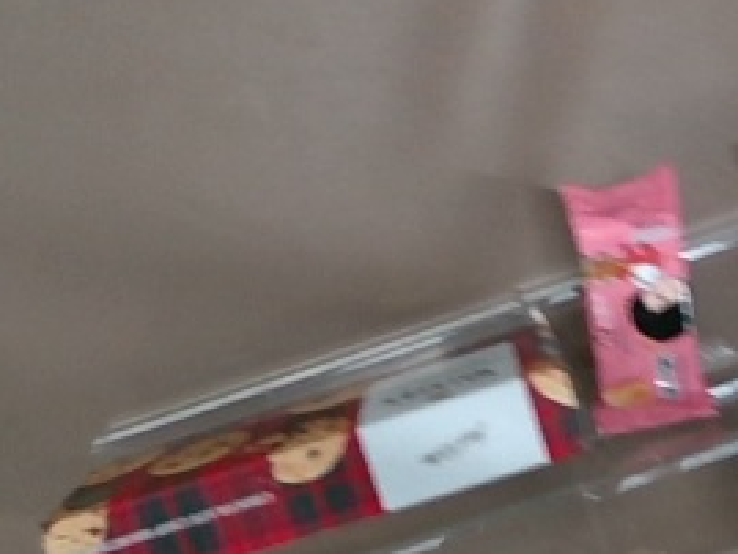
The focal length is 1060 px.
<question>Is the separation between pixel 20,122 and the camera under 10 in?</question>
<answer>No.</answer>
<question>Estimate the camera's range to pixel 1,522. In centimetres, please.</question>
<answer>Approximately 60 cm.</answer>
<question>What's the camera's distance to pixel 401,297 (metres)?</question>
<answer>Approximately 0.56 m.</answer>
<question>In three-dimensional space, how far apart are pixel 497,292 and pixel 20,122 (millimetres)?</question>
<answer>Approximately 266 mm.</answer>
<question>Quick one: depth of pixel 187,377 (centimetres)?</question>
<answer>Approximately 58 cm.</answer>
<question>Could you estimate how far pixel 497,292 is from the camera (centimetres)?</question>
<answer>Approximately 56 cm.</answer>
